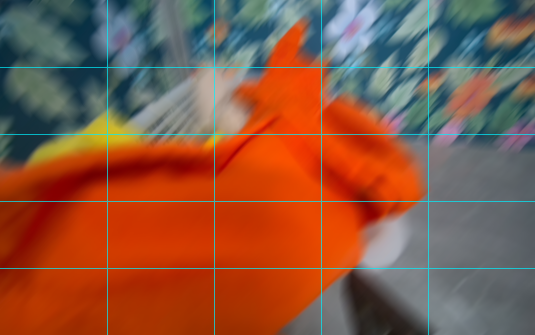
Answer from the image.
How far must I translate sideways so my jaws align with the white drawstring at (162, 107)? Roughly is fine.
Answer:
left by 13 cm
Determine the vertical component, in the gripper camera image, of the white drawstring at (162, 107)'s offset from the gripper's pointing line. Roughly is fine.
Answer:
up by 4 cm
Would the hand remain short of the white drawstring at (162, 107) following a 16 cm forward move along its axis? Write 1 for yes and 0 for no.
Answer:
1
